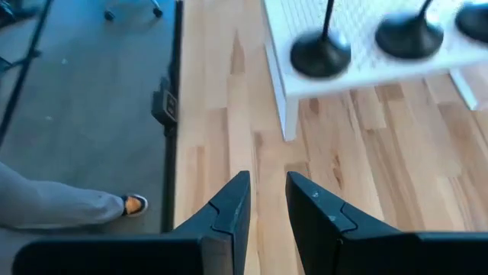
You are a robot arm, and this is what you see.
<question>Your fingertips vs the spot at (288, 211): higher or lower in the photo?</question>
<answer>higher</answer>
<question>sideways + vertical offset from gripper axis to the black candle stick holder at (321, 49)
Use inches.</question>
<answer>right: 2.7 in, up: 2.1 in</answer>
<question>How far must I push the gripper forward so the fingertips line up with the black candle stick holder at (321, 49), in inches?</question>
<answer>about 7.5 in</answer>
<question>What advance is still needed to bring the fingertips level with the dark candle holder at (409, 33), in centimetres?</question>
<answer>about 19.2 cm</answer>
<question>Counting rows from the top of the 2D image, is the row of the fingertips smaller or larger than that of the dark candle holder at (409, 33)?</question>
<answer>larger</answer>
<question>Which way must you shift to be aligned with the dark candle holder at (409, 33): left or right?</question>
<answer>right</answer>
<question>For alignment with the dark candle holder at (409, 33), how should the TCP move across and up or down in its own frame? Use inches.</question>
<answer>right: 6.4 in, up: 2.7 in</answer>
